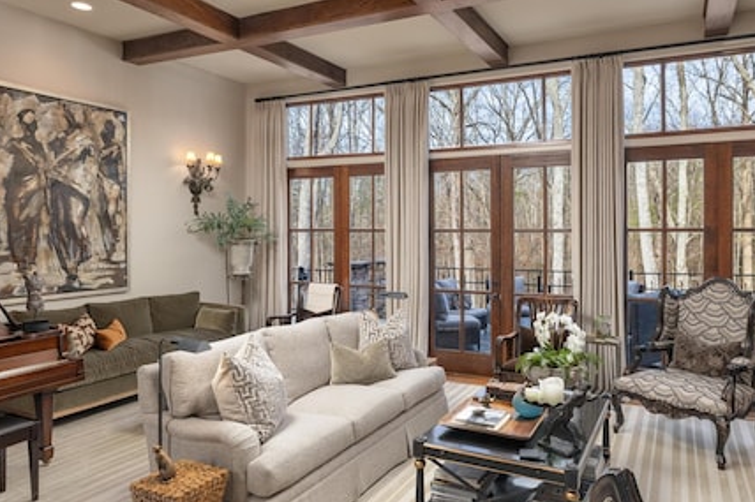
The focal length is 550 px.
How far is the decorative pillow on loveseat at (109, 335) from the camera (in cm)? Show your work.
Opposite edges: (95, 344), (125, 328)
Physical size ≈ 29.8 cm
Size in the image = √((125 − 95)² + (344 − 328)²) = 34 px
Distance from the camera = focal length × physical size ÷ size in the image = 550 × 29.8 ÷ 34 = 482.1 cm
